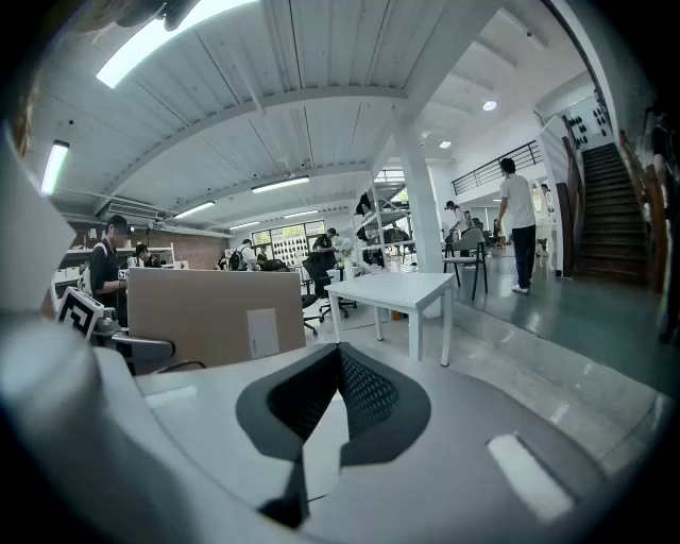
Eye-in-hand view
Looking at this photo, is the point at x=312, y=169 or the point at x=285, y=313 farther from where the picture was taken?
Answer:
point at x=312, y=169
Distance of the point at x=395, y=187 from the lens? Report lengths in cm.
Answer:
226.8
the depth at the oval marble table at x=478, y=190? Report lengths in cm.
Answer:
Not found
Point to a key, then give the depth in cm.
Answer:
Not found
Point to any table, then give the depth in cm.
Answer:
x=391, y=287, 99.0 centimetres
